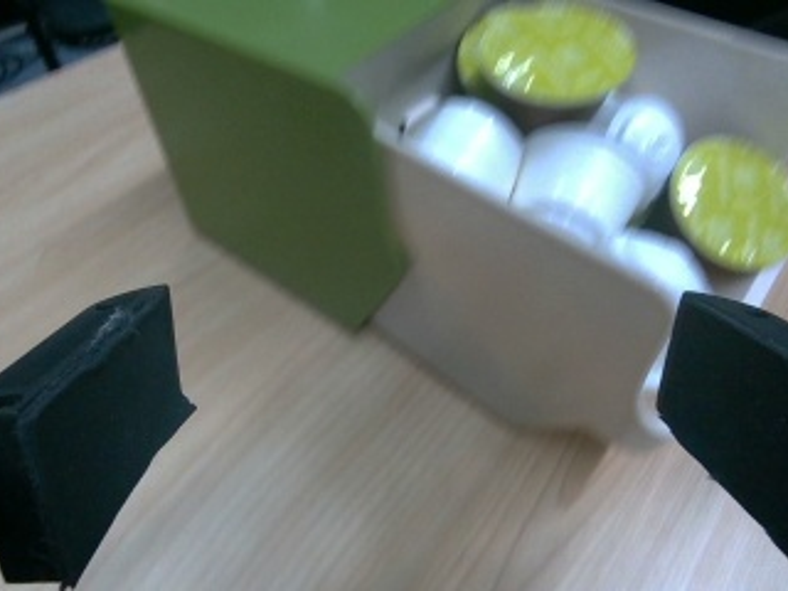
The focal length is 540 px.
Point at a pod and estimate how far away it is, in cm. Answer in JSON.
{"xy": [737, 200], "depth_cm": 20.1}
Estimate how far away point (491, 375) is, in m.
0.207
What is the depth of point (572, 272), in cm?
14.1
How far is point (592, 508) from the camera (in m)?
0.202
